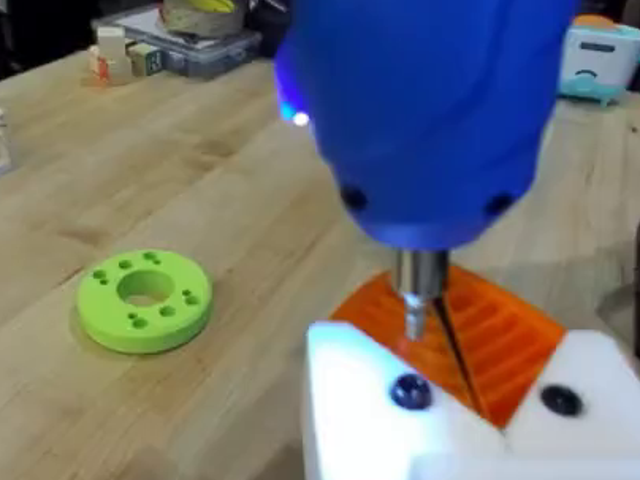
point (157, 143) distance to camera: 58.2 centimetres.
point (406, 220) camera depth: 9.7 centimetres.
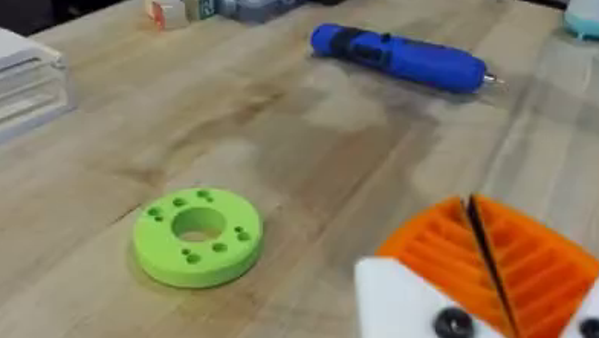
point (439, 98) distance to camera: 60.7 centimetres.
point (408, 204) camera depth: 45.3 centimetres.
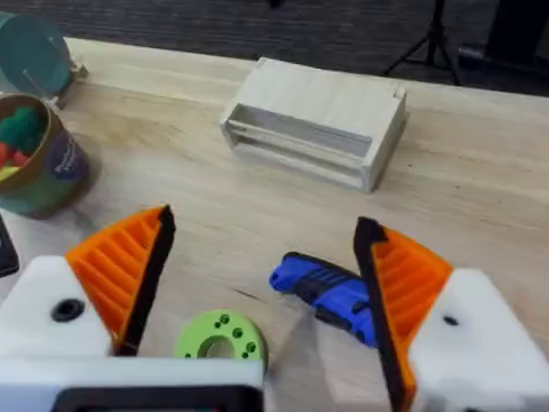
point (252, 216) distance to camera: 47.6 centimetres.
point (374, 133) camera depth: 43.3 centimetres.
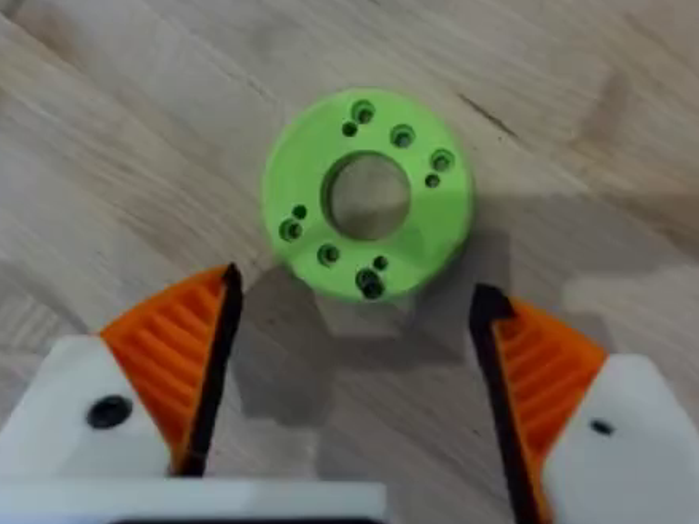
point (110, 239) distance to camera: 27.2 centimetres.
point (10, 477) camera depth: 11.9 centimetres.
